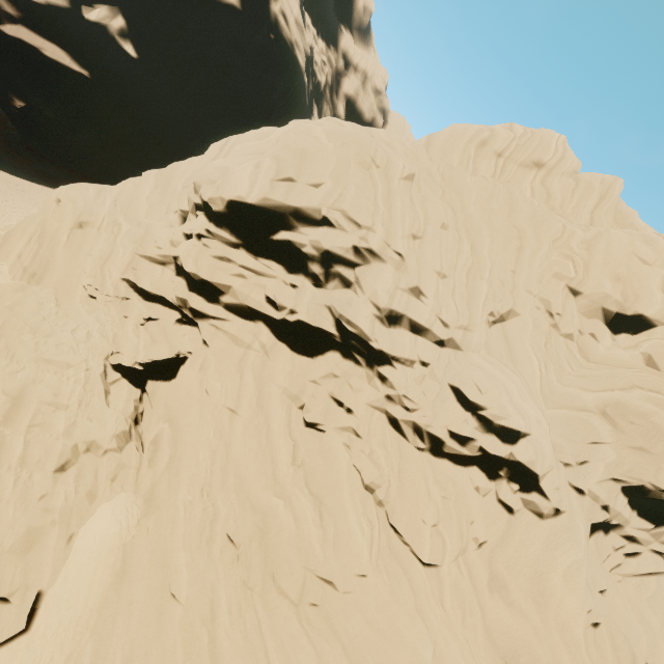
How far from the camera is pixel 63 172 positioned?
4388 centimetres

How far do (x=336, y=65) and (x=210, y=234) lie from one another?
238 ft

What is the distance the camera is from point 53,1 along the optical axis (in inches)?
1398

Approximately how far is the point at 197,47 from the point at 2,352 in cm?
4857

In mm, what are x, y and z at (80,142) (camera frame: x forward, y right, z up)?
(42500, -32207, 24238)

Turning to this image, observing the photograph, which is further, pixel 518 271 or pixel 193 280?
pixel 518 271

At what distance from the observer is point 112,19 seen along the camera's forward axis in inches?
1474

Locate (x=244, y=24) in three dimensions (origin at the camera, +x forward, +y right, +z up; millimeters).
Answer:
(43031, -11363, 39871)

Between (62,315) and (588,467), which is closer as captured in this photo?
(588,467)

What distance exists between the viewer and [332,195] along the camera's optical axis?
16.2 m

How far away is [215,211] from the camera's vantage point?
1767 cm

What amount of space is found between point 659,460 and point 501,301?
9899 mm

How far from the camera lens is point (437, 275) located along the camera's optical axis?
17625 mm

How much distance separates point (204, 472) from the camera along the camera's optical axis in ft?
47.9

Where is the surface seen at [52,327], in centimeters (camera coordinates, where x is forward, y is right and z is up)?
(1553, -1308, 22)

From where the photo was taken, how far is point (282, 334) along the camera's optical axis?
1847cm

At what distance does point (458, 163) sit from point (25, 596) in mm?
30837

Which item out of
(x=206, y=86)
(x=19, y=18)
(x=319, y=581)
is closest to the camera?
(x=319, y=581)

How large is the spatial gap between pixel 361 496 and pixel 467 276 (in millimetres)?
12981

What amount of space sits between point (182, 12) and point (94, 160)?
21190mm

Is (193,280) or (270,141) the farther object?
(270,141)

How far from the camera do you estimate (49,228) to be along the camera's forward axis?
901 inches

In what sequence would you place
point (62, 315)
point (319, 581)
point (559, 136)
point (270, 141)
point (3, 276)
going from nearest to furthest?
1. point (319, 581)
2. point (62, 315)
3. point (270, 141)
4. point (3, 276)
5. point (559, 136)
